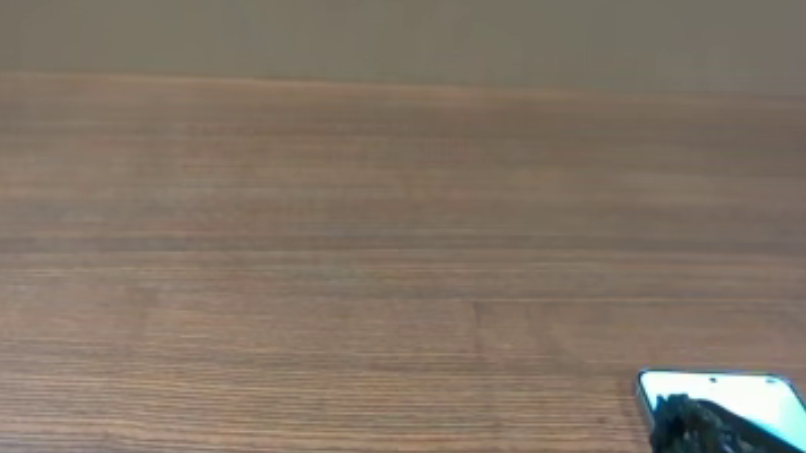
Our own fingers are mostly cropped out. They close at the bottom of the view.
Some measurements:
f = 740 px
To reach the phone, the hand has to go right.
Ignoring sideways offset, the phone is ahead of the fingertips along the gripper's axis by 0.177 m.
